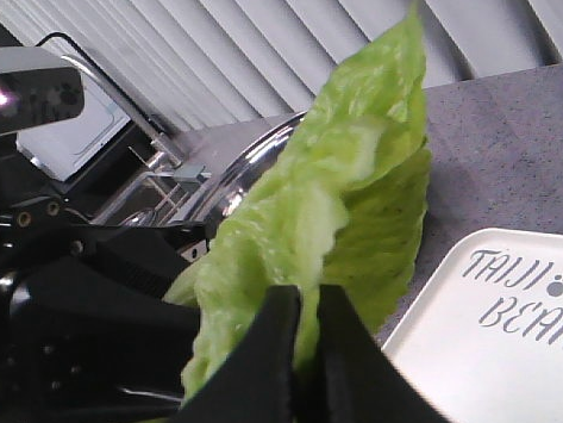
Question: What depth would a depth sensor at the camera report for the surface at 57,97? Reply in plain English.
Answer: Measured from the camera, the surface at 57,97 is 22.8 centimeters away.

Question: Need depth of the surface at 387,268 from the camera. Reply in plain English.
Answer: The surface at 387,268 appears at a camera distance of 15.1 centimeters.

Question: Give me the range from the camera to the surface at 332,97. Reply in plain English.
Answer: Looking through the camera, the surface at 332,97 is about 14.7 centimeters away.

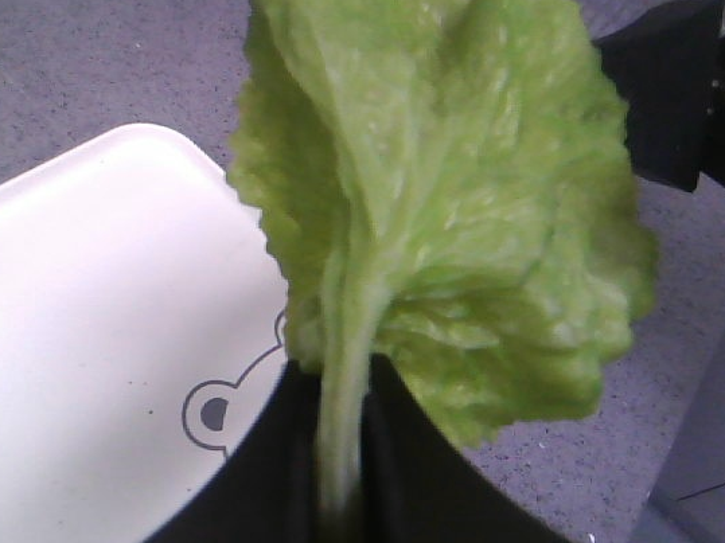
Question: What depth would a depth sensor at the camera report for the surface at 194,230? Reply in plain English.
Answer: Measured from the camera, the surface at 194,230 is 39.7 centimeters away.

Question: Need depth of the surface at 466,219 from the camera. Reply in plain English.
Answer: The surface at 466,219 appears at a camera distance of 11.2 centimeters.

Question: Give me the range from the camera to the surface at 155,469. Reply in plain English.
Answer: Looking through the camera, the surface at 155,469 is about 32.1 centimeters away.

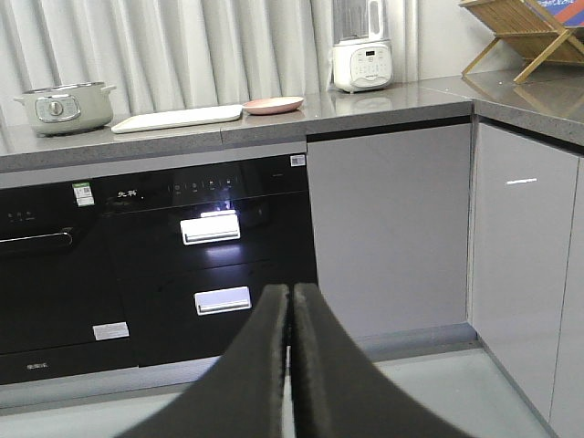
Question: What depth would a depth sensor at the camera report for the surface at 401,225? Reply in plain English.
Answer: Measured from the camera, the surface at 401,225 is 135.3 centimeters away.

Question: Need depth of the surface at 523,348 from the camera. Reply in plain English.
Answer: The surface at 523,348 appears at a camera distance of 114.6 centimeters.

Question: Give me the range from the camera to the surface at 52,133. Reply in plain English.
Answer: Looking through the camera, the surface at 52,133 is about 137.8 centimeters away.

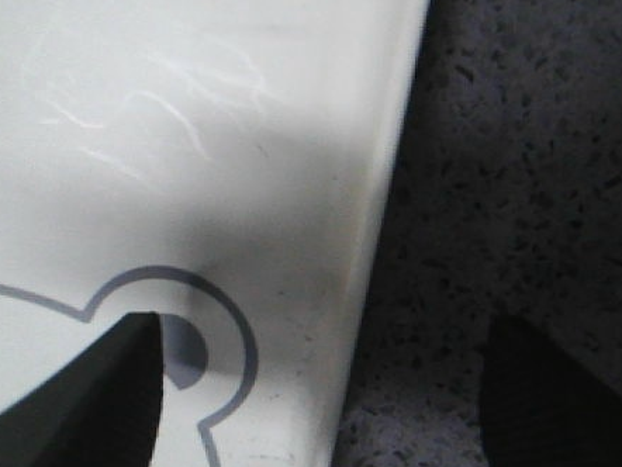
Question: What depth would a depth sensor at the camera report for the surface at 17,172? Reply in plain English.
Answer: Measured from the camera, the surface at 17,172 is 13.6 centimeters away.

Question: Need depth of the surface at 179,78 from the camera. Reply in plain English.
Answer: The surface at 179,78 appears at a camera distance of 12.5 centimeters.

Question: Give me the range from the camera to the surface at 541,24. Reply in plain English.
Answer: Looking through the camera, the surface at 541,24 is about 11.4 centimeters away.

